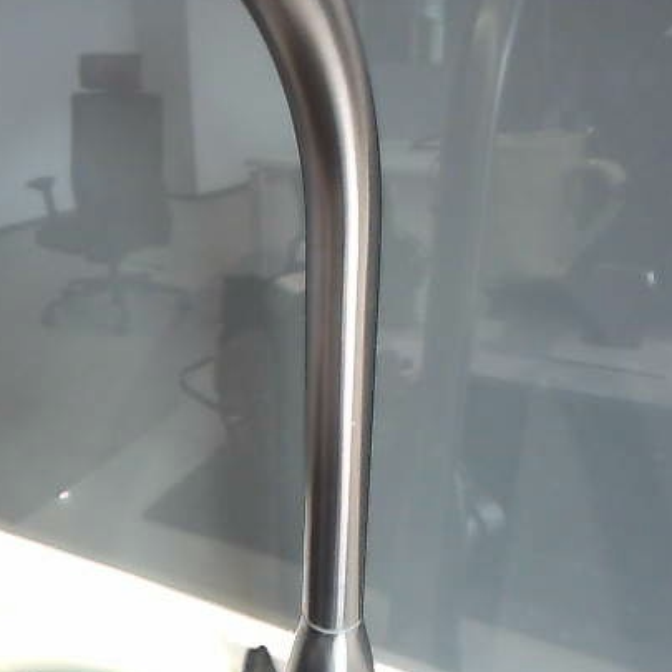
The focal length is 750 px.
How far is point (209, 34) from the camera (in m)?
0.311
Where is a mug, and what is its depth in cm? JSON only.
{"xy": [540, 228], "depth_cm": 28.1}
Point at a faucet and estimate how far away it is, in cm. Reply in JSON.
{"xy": [307, 29], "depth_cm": 19.3}
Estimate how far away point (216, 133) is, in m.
0.327
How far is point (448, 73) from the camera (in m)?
0.275
